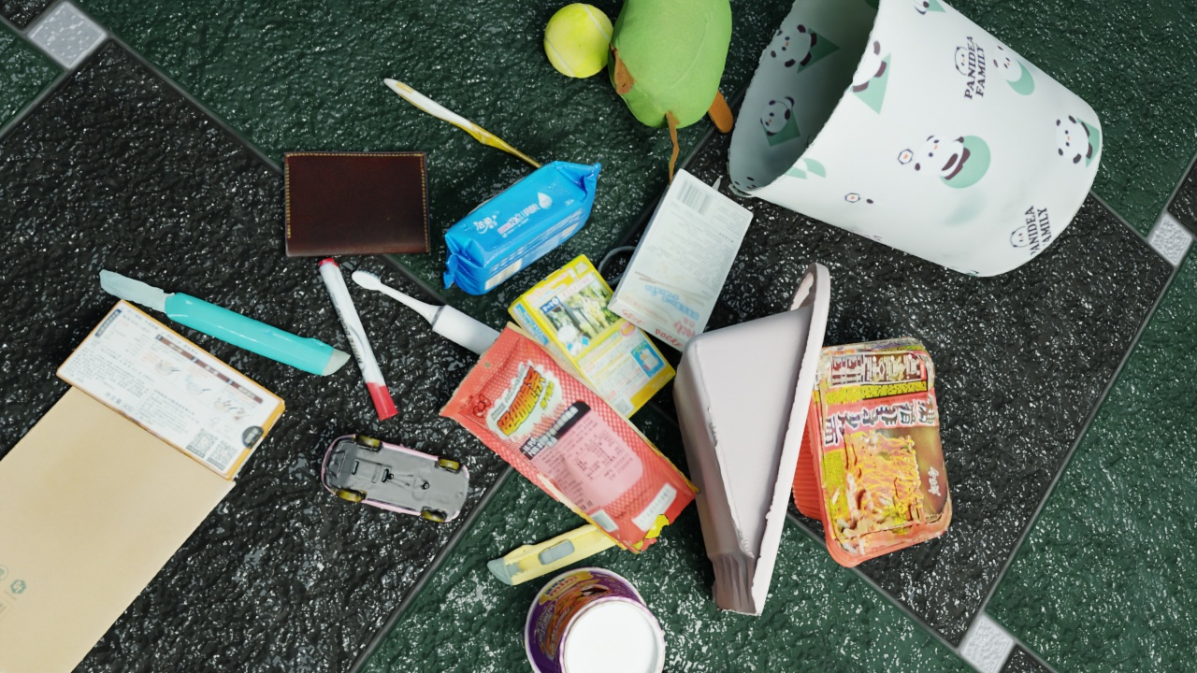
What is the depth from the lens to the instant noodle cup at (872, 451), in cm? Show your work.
Opposite edges: (853, 343), (853, 567)
Physical span parallel to the image plane ≈ 20.2 cm
Span in pixels = 567 - 343 = 224 px
Focal length ≈ 860 px
Distance = focal length · physical span / span in pixels = 860 · 20.2 / 224 = 77.6 cm
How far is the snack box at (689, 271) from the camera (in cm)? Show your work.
Opposite edges: (716, 189), (647, 332)
Physical span parallel to the image plane ≈ 14.5 cm
Span in pixels = √((716 - 647)² + (332 - 189)²) = 159 px
Distance = focal length · physical span / span in pixels = 860 · 14.5 / 159 = 78.4 cm
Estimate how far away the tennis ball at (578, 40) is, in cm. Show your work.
Opposite edges: (578, 3), (578, 78)
Physical span parallel to the image plane ≈ 6.9 cm
Span in pixels = 78 - 3 = 75 px
Distance = focal length · physical span / span in pixels = 860 · 6.9 / 75 = 79.1 cm
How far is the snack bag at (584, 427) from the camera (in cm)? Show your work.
Opposite edges: (474, 368), (675, 519)
Physical span parallel to the image plane ≈ 20.9 cm
Span in pixels = √((675 - 474)² + (519 - 368)²) = 251 px
Distance = focal length · physical span / span in pixels = 860 · 20.9 / 251 = 71.6 cm
